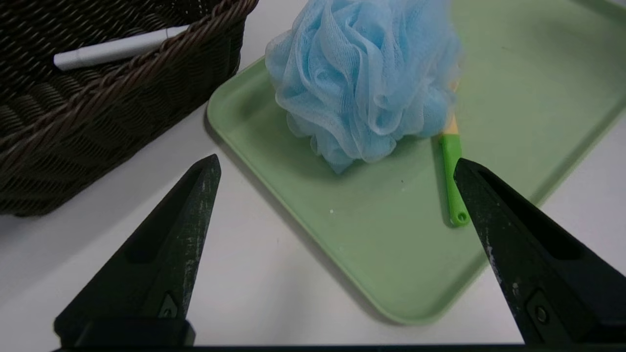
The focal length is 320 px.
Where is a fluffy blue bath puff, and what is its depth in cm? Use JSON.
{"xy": [362, 62], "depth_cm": 18.8}
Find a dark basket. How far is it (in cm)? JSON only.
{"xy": [83, 115], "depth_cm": 19.3}
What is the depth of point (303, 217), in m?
0.25
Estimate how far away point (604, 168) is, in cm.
25.5
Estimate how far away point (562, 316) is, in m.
0.07
